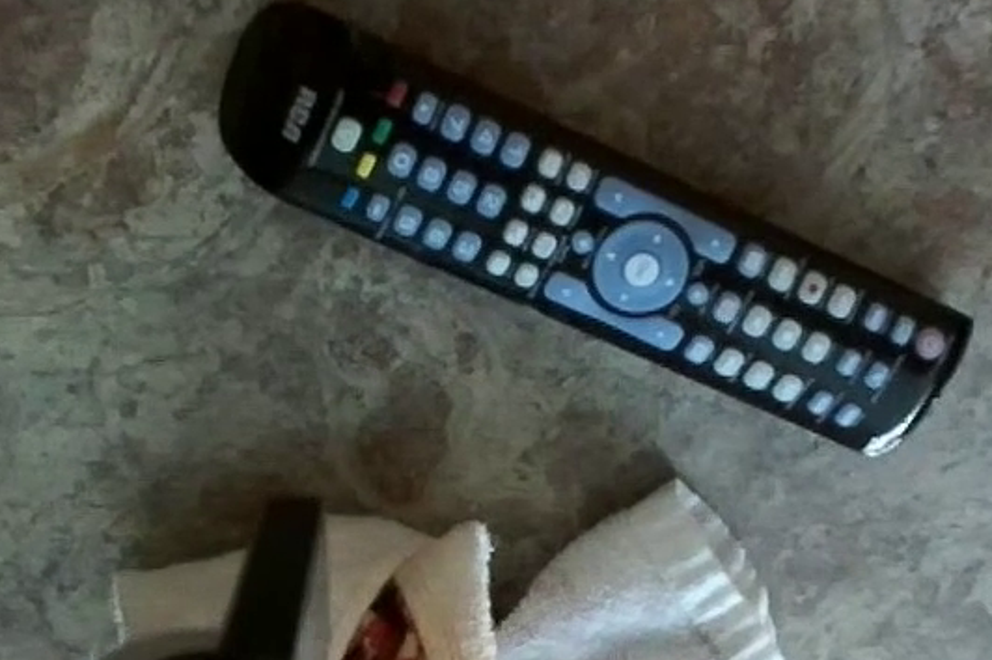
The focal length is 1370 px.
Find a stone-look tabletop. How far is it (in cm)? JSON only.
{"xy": [28, 431], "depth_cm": 39.7}
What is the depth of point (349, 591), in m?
0.372
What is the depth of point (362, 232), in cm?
35.4
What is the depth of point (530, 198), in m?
0.349
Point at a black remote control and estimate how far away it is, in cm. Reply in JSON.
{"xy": [597, 228], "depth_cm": 35.3}
